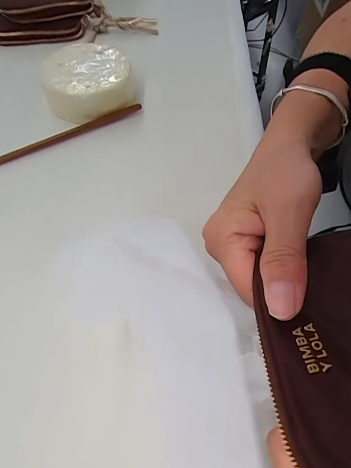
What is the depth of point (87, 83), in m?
0.319
